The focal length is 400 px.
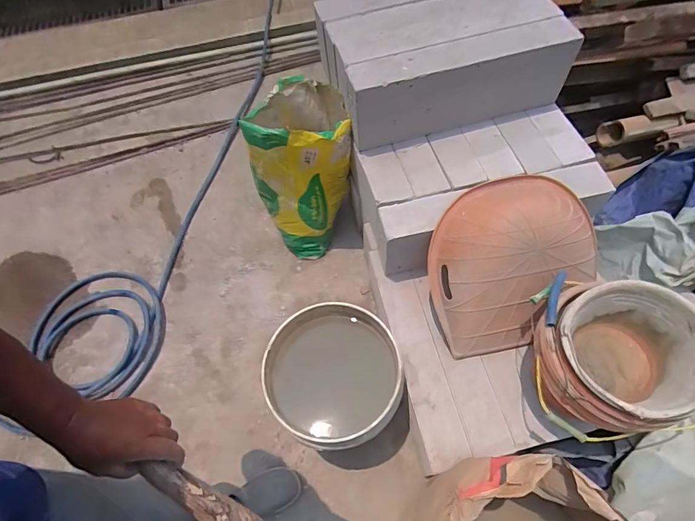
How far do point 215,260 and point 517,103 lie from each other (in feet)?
3.696

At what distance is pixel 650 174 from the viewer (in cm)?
121.9

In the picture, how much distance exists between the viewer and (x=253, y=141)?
3.564ft

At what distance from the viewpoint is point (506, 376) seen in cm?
98.0

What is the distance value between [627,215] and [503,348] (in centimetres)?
65.5

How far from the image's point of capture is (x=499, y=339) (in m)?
0.989

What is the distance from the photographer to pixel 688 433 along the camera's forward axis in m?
0.854

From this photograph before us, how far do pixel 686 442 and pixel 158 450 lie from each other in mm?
1034

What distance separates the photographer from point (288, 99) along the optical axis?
3.884 feet

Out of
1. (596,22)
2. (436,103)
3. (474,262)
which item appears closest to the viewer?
(474,262)

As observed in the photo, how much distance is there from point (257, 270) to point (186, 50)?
4.518 ft

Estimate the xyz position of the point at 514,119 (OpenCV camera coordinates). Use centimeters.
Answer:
(49.0, -41.0, 116.0)

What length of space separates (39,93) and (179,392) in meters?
1.866

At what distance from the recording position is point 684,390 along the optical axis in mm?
705

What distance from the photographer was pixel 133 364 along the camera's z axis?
1270 millimetres

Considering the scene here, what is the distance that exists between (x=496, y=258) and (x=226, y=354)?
2.883 ft

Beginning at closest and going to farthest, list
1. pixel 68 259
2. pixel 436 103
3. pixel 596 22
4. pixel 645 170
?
pixel 436 103, pixel 645 170, pixel 596 22, pixel 68 259

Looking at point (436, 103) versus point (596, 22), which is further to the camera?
point (596, 22)

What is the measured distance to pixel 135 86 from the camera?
2.009m

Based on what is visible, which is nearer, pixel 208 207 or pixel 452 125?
pixel 452 125

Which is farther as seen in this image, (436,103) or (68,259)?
(68,259)

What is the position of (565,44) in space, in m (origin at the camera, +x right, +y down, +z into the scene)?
(0.561, -0.557, 1.020)

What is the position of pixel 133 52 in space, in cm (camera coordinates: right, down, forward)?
(-111.1, -108.2, 211.1)
